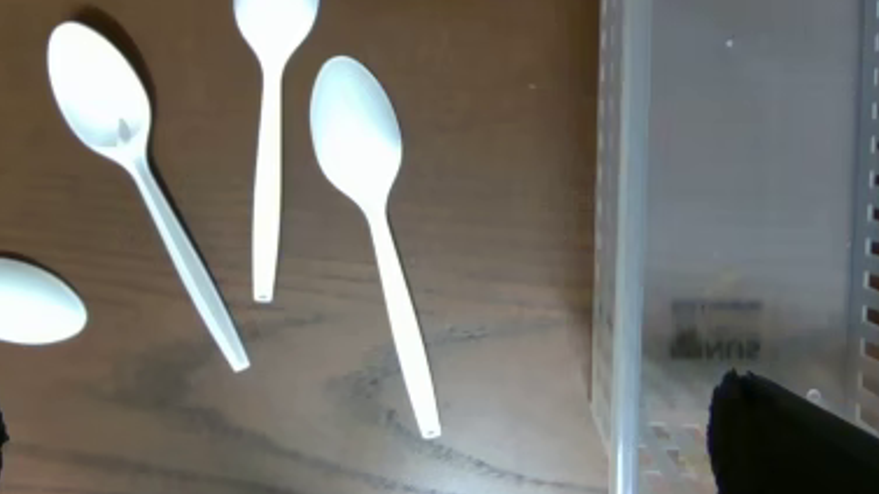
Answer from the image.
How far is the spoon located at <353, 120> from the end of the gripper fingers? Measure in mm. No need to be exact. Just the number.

234

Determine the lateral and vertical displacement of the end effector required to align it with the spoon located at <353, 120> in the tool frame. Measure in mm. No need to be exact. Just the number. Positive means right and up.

[3, -60]

